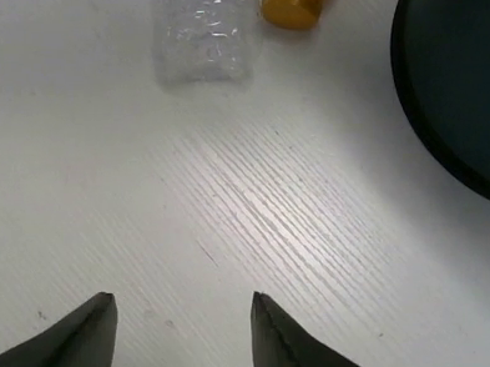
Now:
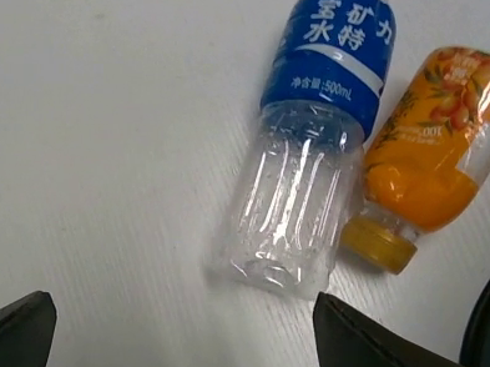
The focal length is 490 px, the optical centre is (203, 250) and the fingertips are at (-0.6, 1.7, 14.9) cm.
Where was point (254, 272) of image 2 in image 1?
[202, 63]
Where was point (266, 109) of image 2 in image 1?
out of view
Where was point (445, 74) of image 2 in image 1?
out of view
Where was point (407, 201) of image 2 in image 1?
out of view
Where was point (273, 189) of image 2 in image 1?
out of view
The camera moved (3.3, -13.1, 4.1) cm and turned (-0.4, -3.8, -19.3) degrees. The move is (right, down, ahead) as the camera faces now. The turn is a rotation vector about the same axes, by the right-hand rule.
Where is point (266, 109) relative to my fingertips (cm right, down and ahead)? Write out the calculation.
Same point in image 1: out of view, so can't triangulate
Estimated depth ≈ 26.5 cm
Right of the camera = (x − centre x) × depth / focal length = (266 − 203) × 26.5 / 490 = 3.4 cm
Down from the camera = (y − centre y) × depth / focal length = (109 − 250) × 26.5 / 490 = -7.6 cm
Offset = (right, down, depth) − fingertips = (3.4, -7.6, 26.5) − (-0.6, 1.7, 14.9) = (4.0, -9.3, 11.6) cm
Between the fingers? no
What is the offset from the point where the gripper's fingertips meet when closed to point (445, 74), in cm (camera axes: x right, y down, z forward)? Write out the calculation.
Same point in image 1: out of view, so can't triangulate
Estimated depth ≈ 24.3 cm
Right of the camera ≈ 12.2 cm
Down from the camera ≈ -8.9 cm
Offset = (right, down, depth) − fingertips = (12.2, -8.9, 24.3) − (-0.6, 1.7, 14.9) = (12.8, -10.6, 9.4) cm
Between the fingers? no
